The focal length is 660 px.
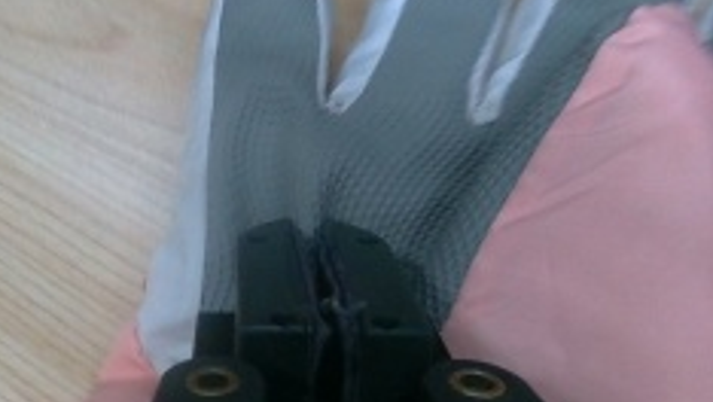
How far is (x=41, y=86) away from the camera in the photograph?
0.473ft

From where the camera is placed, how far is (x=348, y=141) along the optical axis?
130mm

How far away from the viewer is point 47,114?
14.1 centimetres

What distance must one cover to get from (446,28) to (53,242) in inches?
3.68

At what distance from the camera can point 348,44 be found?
0.518 ft

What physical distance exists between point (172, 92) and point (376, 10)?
0.049 metres

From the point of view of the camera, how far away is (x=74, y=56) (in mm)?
149

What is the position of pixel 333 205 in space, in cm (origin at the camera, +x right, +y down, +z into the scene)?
(-0.4, 0.1, 11.8)

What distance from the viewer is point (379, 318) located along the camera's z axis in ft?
0.258

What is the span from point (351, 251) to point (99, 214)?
6.4 centimetres

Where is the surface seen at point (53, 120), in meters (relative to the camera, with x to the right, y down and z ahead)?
(-0.068, -0.018, 0.141)

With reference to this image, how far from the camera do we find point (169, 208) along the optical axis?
5.33 inches

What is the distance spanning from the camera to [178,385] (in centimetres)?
6.6

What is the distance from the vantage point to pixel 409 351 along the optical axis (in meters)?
0.076

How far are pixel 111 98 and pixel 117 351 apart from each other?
6.0 cm

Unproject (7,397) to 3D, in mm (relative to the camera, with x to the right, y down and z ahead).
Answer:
(-66, 37, 114)

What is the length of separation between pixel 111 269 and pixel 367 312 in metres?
0.070

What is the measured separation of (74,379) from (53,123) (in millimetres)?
58
